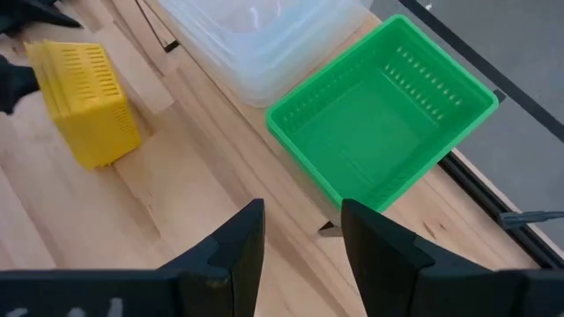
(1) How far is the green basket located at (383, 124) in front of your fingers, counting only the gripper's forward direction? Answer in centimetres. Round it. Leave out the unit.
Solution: 17
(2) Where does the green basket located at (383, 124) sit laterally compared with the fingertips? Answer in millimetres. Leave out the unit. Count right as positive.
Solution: 89
